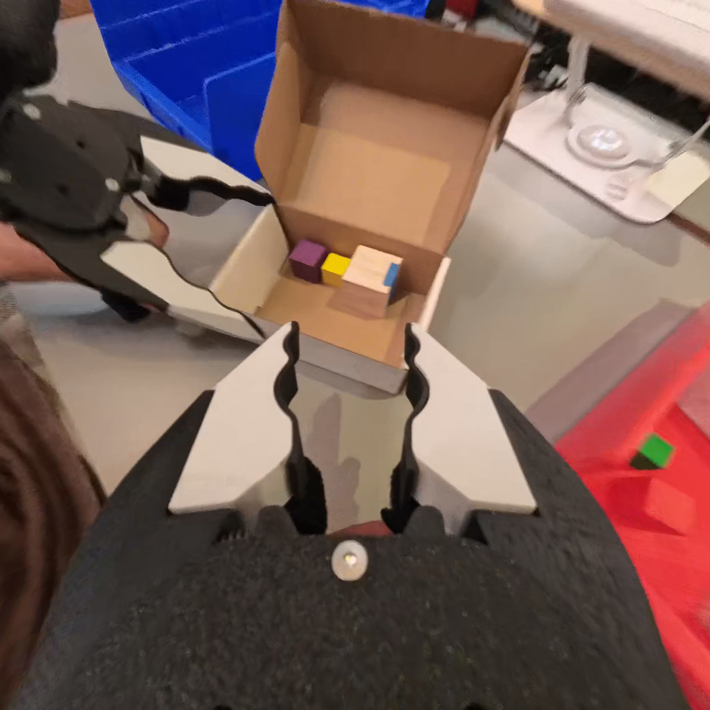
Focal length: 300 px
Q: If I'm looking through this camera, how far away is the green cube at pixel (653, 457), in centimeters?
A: About 20 cm.
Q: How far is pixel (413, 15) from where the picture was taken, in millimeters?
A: About 321 mm.
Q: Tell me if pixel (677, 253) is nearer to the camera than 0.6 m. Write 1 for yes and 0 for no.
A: 1
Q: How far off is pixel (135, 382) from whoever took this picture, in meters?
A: About 0.24 m.
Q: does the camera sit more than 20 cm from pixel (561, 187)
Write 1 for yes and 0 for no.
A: 1
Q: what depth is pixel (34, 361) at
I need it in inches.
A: About 12 in.
